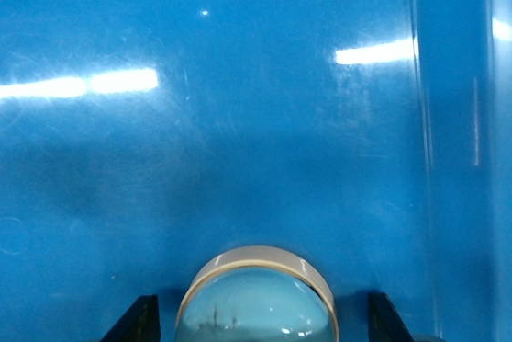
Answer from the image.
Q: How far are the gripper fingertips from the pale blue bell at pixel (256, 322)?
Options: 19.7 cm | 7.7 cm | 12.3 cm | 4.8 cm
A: 4.8 cm
